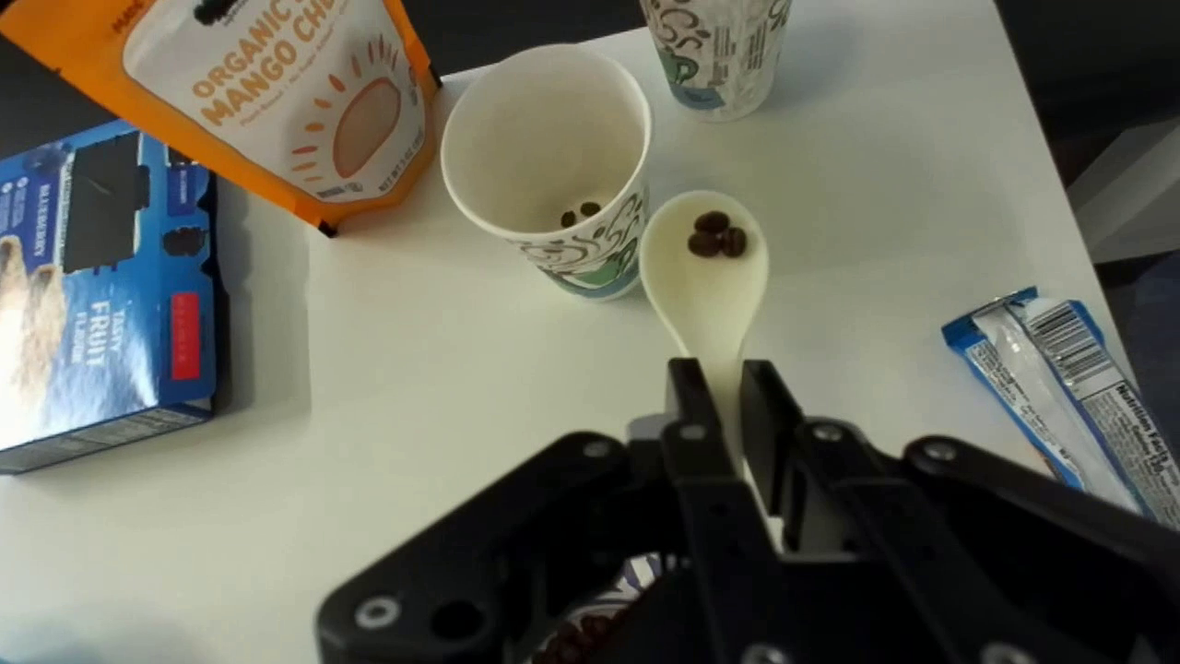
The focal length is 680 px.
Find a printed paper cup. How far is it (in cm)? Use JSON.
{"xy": [605, 249], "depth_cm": 29.1}
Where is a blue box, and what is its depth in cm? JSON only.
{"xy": [130, 305], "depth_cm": 37.8}
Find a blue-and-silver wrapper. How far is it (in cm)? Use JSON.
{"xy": [1074, 397], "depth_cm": 28.1}
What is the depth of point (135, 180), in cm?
40.3
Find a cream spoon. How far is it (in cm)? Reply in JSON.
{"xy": [706, 305], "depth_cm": 19.0}
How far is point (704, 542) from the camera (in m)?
0.090
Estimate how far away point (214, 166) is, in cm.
31.2
